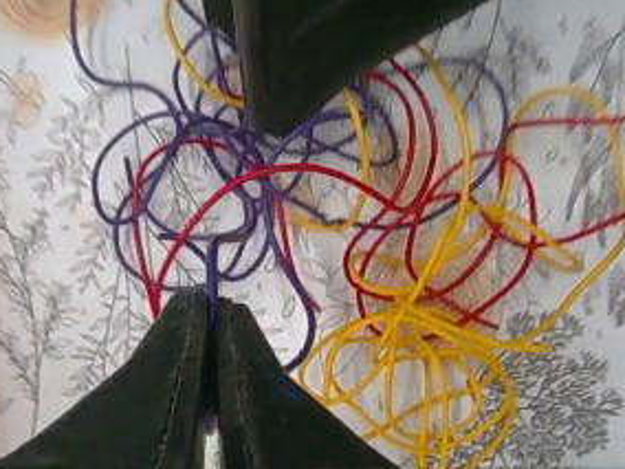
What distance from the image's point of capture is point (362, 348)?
0.942 ft

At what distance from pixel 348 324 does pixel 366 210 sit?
38mm

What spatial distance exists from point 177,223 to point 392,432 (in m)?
0.099

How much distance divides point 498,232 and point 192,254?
10.0cm

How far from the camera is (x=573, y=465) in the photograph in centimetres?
28.4

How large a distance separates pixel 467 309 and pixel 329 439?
20.6 centimetres

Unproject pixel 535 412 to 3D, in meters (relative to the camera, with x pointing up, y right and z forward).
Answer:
(-0.057, 0.070, 0.285)

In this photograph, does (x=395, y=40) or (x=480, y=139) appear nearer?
(x=395, y=40)

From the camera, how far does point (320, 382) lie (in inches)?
11.32

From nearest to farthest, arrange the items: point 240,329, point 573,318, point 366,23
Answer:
point 240,329
point 366,23
point 573,318

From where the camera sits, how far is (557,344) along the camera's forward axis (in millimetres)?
285

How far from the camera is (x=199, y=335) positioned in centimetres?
11.9

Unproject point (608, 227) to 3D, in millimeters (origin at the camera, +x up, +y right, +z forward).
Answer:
(2, 93, 285)

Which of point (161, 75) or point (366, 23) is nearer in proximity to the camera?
point (366, 23)

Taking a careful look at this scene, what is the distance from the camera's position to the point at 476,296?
11.26 inches

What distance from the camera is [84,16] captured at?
0.965 ft

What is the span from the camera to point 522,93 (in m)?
0.287

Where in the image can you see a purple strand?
(210, 269)
